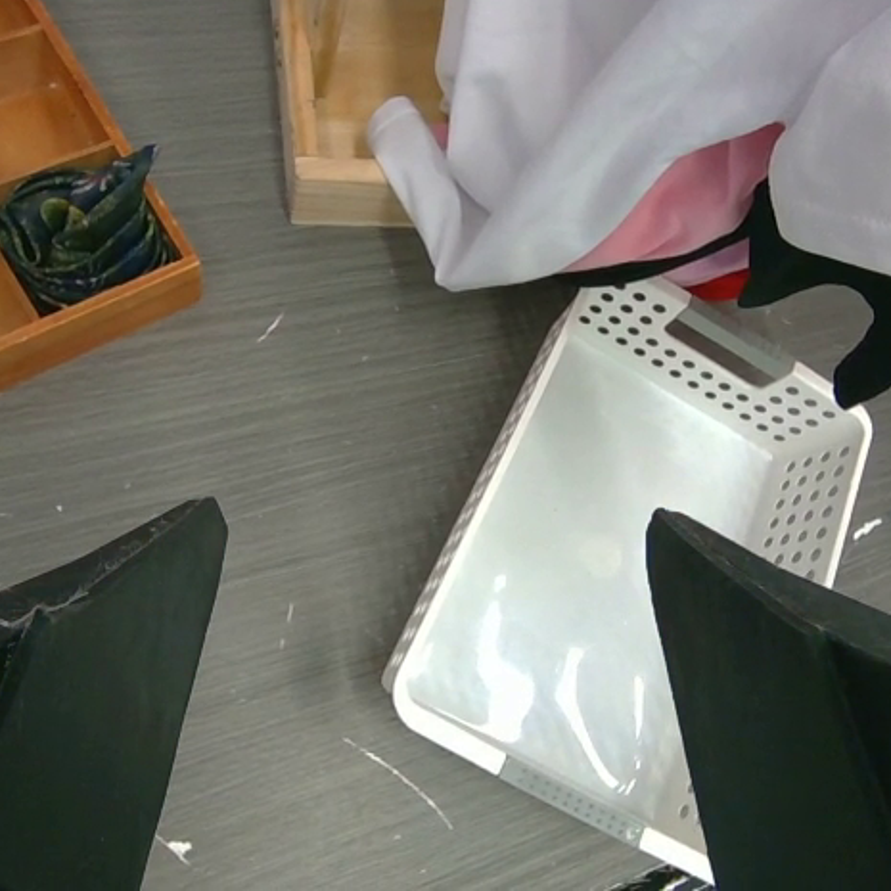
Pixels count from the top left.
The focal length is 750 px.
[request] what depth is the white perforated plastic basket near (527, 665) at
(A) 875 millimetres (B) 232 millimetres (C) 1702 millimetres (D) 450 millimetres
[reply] D
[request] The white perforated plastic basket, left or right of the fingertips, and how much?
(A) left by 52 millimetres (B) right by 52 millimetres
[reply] B
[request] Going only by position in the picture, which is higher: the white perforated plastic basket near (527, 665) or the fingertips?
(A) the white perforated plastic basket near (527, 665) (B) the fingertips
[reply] B
